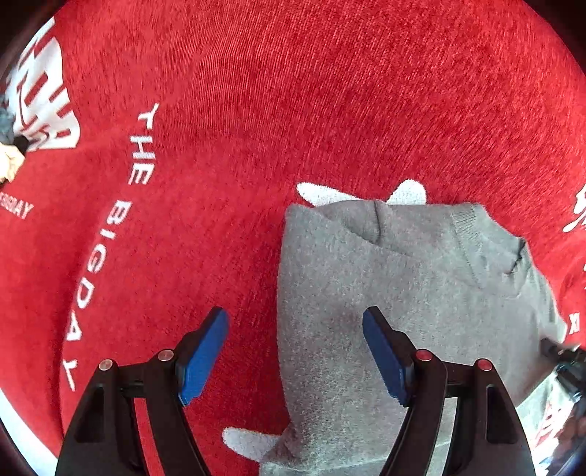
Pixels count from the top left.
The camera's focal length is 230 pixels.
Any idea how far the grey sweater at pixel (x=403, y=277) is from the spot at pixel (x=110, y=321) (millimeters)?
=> about 203 millimetres
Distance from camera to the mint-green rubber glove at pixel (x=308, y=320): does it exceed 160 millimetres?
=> not visible
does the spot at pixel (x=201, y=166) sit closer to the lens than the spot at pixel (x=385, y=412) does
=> no
